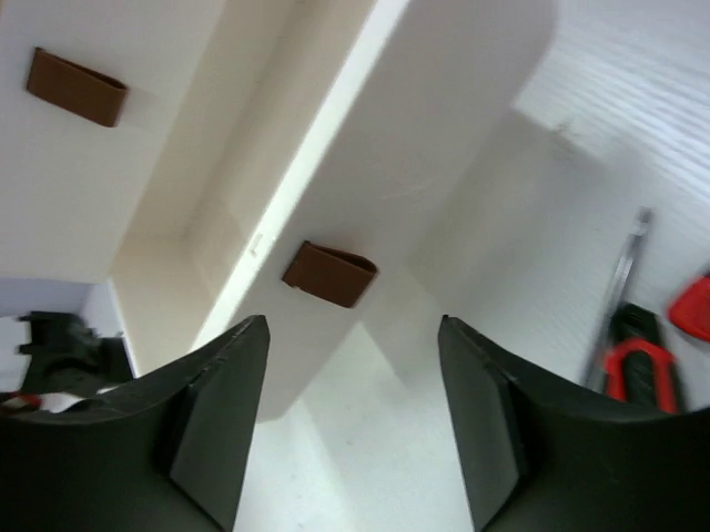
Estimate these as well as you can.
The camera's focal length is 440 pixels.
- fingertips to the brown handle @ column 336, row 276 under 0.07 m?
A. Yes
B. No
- A
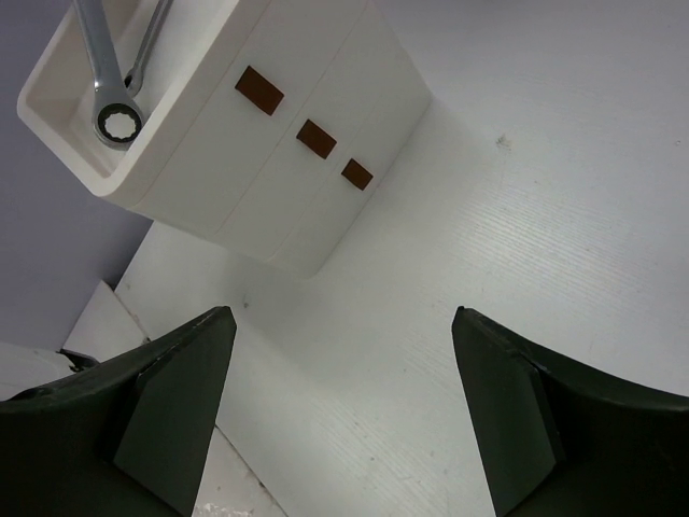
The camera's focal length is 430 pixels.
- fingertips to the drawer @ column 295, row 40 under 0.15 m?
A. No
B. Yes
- A
